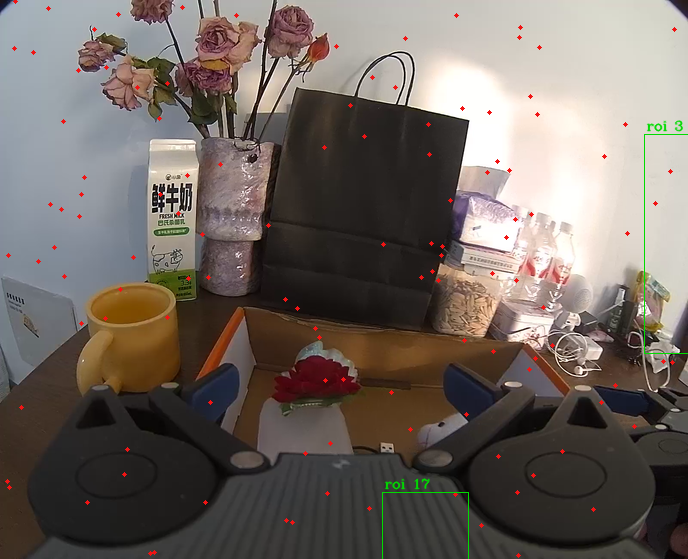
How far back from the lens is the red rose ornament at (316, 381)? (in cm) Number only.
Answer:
21.7
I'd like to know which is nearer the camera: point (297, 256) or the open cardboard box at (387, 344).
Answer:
open cardboard box at (387, 344)
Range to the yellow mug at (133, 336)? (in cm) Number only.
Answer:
23.2
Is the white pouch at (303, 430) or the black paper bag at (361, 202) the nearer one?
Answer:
white pouch
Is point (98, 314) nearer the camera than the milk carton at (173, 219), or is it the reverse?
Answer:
point (98, 314)
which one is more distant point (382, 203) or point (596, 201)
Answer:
point (596, 201)
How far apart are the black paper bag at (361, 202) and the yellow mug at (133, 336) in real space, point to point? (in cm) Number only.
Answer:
33.5
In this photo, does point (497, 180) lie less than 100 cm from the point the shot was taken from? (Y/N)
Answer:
Y
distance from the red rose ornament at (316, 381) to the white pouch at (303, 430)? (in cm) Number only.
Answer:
3.7
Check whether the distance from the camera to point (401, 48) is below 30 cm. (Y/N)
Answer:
N
